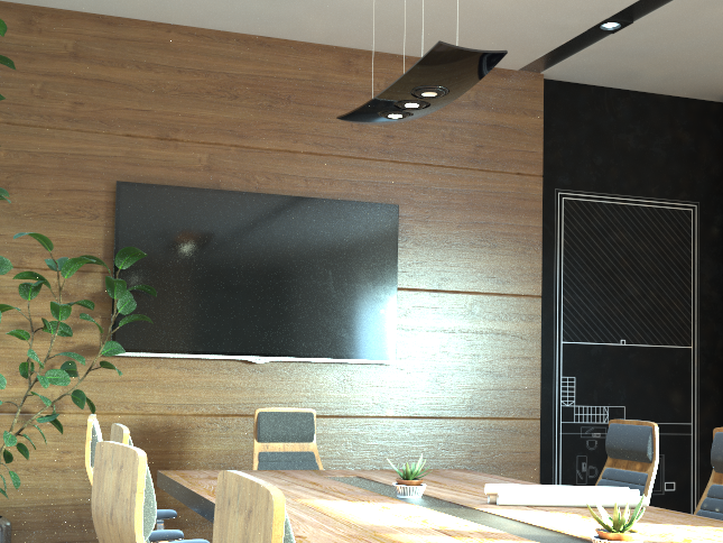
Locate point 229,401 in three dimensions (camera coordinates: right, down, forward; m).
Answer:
(-0.91, 0.89, 6.75)

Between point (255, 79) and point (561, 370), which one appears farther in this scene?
point (561, 370)

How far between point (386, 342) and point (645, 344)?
233cm

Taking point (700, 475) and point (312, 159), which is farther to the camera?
point (700, 475)

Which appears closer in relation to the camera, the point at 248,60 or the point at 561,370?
the point at 248,60

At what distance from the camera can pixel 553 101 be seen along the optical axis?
802cm

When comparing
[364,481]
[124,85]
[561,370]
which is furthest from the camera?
[561,370]

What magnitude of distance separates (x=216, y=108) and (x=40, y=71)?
1.19 metres

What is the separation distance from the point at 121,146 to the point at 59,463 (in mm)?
2143

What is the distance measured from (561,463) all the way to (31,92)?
4735 mm

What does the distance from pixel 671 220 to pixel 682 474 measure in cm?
207

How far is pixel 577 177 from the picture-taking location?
26.3 ft

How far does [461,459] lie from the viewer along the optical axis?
288 inches

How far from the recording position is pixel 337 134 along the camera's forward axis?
7228 mm

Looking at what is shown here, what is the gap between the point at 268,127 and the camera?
23.1ft

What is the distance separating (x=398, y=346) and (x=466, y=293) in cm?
69

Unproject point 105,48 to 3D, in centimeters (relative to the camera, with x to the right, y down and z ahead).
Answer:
(-172, -149, 669)

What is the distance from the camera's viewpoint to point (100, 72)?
666cm

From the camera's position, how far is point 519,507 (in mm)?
3981

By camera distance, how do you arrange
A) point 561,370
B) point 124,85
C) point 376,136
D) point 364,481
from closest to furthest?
1. point 364,481
2. point 124,85
3. point 376,136
4. point 561,370

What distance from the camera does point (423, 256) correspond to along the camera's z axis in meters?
7.38

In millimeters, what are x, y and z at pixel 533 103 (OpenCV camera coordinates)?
(1321, -1291, 7832)

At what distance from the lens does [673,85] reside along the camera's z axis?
322 inches
